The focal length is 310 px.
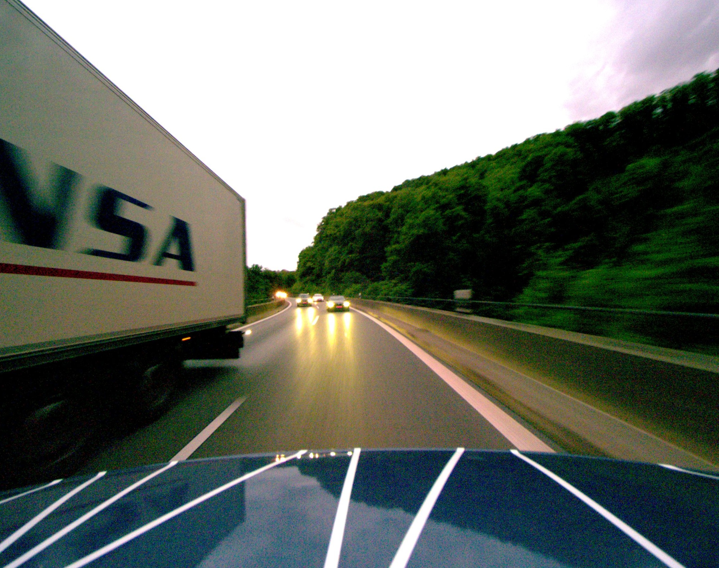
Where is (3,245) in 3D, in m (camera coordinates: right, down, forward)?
(-2.60, -0.28, 2.23)

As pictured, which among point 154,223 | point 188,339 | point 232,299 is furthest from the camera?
point 232,299

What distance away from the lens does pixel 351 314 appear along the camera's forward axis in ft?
76.5

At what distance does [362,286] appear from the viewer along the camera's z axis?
70.1 metres

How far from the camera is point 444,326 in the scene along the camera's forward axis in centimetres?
849

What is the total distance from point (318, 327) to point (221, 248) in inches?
391

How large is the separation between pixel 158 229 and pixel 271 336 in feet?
29.5

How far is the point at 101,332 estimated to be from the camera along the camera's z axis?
3.05 meters

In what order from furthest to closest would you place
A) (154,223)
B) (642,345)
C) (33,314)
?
(642,345), (154,223), (33,314)

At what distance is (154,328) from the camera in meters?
3.86

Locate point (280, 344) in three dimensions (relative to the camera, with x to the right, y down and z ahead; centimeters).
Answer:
(-268, 208, 1029)

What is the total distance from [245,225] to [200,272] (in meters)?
2.60

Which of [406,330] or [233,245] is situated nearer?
[233,245]

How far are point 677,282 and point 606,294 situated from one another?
205 inches

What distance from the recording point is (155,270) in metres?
3.96

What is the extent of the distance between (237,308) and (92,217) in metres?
3.82

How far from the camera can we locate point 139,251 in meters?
3.64

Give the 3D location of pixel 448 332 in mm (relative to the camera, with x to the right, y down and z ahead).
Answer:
(2400, 1322, 8177)

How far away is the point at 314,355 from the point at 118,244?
18.7ft

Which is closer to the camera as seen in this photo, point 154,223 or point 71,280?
point 71,280

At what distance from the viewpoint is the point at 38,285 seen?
2477mm

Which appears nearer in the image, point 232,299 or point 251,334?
point 232,299

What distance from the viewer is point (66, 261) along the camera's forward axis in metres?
2.71
